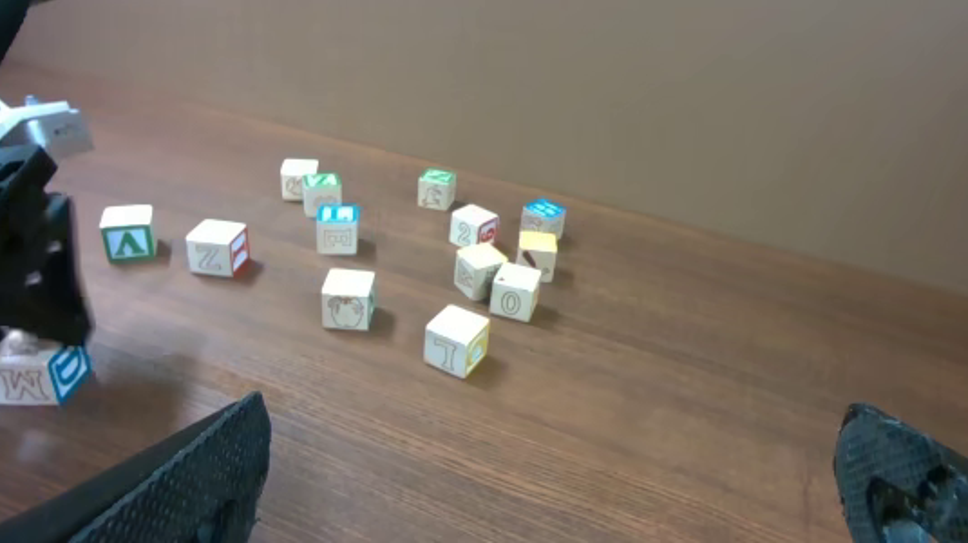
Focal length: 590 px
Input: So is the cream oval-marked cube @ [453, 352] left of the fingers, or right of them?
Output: left
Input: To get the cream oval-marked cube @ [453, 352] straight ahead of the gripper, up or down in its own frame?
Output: down
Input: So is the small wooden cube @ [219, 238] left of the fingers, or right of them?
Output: left
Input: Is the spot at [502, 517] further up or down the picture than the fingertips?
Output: down
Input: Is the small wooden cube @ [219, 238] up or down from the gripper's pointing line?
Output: down
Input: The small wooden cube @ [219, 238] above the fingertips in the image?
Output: yes
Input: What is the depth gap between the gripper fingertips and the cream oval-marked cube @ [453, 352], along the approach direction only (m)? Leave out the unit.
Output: 0.22
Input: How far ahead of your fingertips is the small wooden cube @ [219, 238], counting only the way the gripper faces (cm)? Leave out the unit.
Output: 30
